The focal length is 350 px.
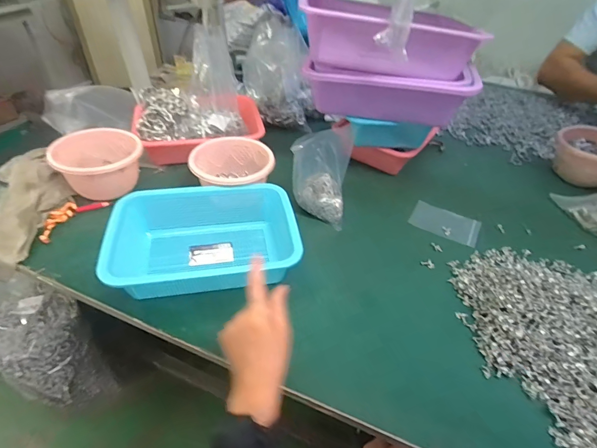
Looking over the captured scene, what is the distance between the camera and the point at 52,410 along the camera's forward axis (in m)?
0.961

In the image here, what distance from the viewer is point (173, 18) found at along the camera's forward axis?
87.80 inches

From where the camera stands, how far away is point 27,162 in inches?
23.65

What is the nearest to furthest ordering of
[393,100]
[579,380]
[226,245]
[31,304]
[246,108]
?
[579,380] → [226,245] → [393,100] → [246,108] → [31,304]

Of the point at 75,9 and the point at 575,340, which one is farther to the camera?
the point at 75,9

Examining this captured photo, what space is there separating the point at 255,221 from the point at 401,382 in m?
0.332

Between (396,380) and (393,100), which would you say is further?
(393,100)

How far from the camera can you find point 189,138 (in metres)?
0.717

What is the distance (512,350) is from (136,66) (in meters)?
0.847

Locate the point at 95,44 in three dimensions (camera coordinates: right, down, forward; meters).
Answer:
(-1.174, -1.041, 2.012)

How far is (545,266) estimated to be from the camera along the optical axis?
58.4cm

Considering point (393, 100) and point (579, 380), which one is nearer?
point (579, 380)

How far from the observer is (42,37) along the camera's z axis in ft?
5.104

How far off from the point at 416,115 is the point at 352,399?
0.519 m

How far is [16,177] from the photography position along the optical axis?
1.953ft

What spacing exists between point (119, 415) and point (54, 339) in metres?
0.314

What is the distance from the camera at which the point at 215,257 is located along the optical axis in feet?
1.823

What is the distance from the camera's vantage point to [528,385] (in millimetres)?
434

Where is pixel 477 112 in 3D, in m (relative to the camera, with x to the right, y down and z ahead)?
(0.519, -0.323, 1.011)

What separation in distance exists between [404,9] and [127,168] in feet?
1.662

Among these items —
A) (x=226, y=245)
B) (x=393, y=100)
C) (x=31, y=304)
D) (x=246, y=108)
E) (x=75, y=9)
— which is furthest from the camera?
(x=75, y=9)

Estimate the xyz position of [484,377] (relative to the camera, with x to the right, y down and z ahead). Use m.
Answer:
(0.236, 0.195, 0.444)

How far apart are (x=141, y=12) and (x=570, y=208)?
229.1 cm
